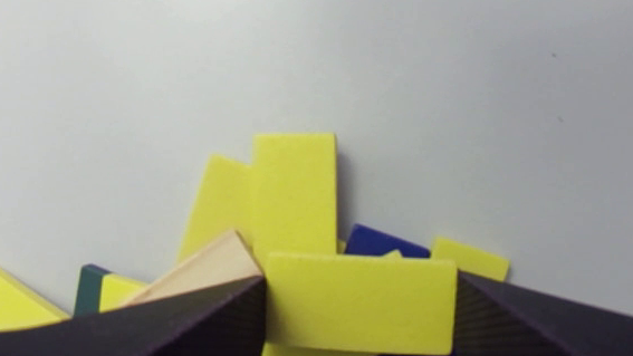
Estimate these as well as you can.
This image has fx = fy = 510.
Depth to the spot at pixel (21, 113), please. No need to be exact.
I'd say 0.15 metres.
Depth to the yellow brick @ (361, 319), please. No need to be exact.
I'd say 0.14 metres.
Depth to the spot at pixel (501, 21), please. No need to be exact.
I'd say 0.13 metres.
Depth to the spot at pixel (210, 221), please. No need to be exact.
I'd say 0.13 metres.
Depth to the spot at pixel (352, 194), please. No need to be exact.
I'd say 0.14 metres.
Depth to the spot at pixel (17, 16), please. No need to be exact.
I'd say 0.15 metres.
